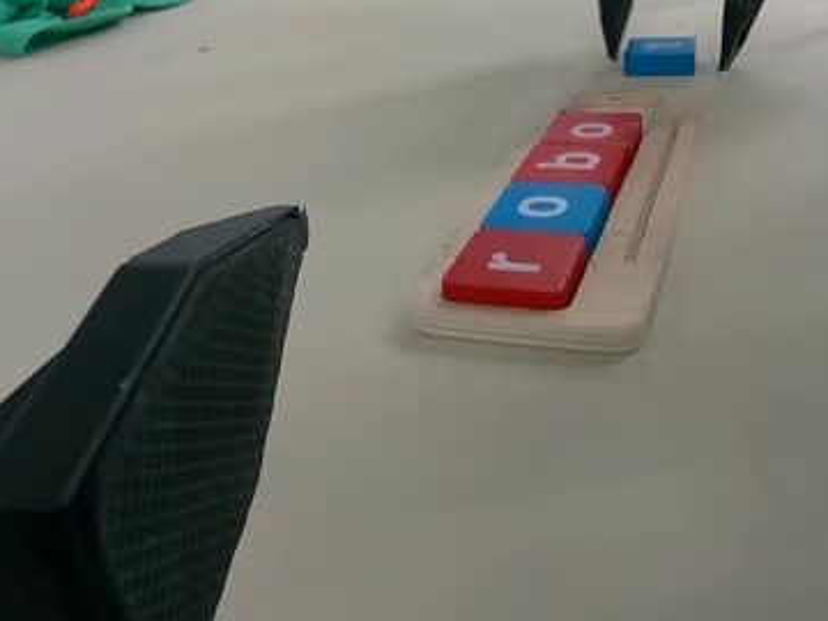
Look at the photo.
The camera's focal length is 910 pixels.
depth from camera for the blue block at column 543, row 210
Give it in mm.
254 mm
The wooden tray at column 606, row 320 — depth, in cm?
20.8 cm
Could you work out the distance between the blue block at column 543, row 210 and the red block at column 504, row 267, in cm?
3.3 cm
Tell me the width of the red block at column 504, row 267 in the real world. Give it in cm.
3.4 cm
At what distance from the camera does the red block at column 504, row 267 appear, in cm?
22.5 cm
